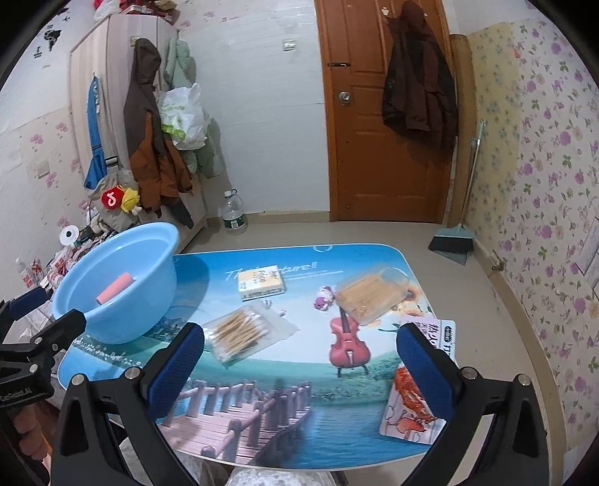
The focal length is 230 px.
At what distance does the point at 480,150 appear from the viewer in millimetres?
975

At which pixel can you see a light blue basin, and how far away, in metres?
(157, 232), 0.357 metres

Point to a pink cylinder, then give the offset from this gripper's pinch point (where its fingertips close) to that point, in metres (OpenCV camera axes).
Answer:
(114, 289), offset (-0.346, 0.025, 0.190)

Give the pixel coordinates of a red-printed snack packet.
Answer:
(416, 389)

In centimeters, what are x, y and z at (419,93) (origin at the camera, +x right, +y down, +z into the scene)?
(66.9, -91.8, 91.7)

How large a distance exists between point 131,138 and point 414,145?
1673 millimetres

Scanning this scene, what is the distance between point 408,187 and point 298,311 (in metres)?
1.507

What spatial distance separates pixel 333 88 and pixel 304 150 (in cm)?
47.4

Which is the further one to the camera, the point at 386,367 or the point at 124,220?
the point at 124,220

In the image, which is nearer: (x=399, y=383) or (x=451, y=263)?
(x=399, y=383)

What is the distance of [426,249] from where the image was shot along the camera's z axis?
132.3cm

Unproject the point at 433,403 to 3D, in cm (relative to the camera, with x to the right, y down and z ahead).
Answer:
(5.1, 5.6, 6.2)

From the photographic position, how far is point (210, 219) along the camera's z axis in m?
1.793

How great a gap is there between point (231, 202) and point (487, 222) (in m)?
1.750

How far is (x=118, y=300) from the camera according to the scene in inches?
7.48

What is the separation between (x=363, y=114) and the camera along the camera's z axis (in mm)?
1220

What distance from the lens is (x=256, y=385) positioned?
0.689 feet

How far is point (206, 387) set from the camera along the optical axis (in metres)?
0.205

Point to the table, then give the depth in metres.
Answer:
(285, 393), 0.201 metres

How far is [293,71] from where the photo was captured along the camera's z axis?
110.3 cm

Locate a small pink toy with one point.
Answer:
(324, 297)

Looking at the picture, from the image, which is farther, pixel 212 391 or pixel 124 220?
pixel 124 220

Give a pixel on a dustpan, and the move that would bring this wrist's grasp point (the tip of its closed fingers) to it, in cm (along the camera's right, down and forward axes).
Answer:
(451, 243), offset (93.9, -11.6, 107.1)
